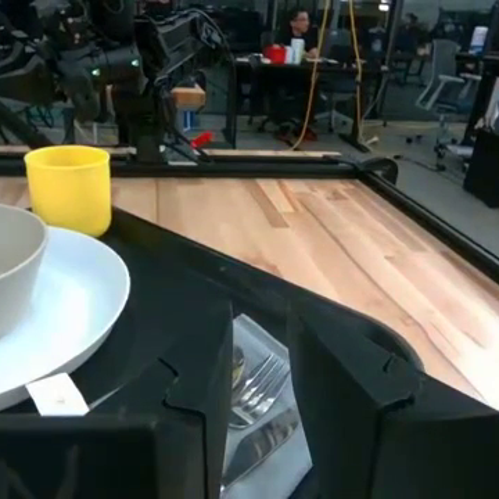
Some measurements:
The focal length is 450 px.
I need to point straight at the grey napkin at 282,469. How much left/right, how much up/down? Answer in a sentence.
Lining the jaws up with the grey napkin requires a translation of 19 millimeters to the right and 144 millimeters down.
What two moves in the plane at right angles to the fingers would put the TCP in line with the small white card at 57,397? Answer in a sentence.
The in-plane displacement between the gripper axis and the small white card at 57,397 amounts to 114 millimeters to the left and 123 millimeters down.
Please find the distance between the fork at 258,394 and the gripper's fingertips. Answer in a sentence.
The fork at 258,394 sits 205 millimeters from the gripper's fingertips.
What is the forward (approach-axis) distance from the jaw tips to the grey napkin? Answer in a sentence.
In the pointing direction, the distance still to close between the jaws and the grey napkin is 93 millimeters.
Estimate depth: the knife. Answer in a sentence.
In camera coordinates, the knife has a depth of 267 millimeters.
Which way, up or down in its own camera frame, should the end effector shift to point directly at the knife? Answer in a sentence.
In the camera picture, the vertical way to aim at the knife is down.
How far away does the small white card at 57,397 sit from the point where this was shot? Answer in a sentence.
The small white card at 57,397 sits 271 millimeters from the camera.
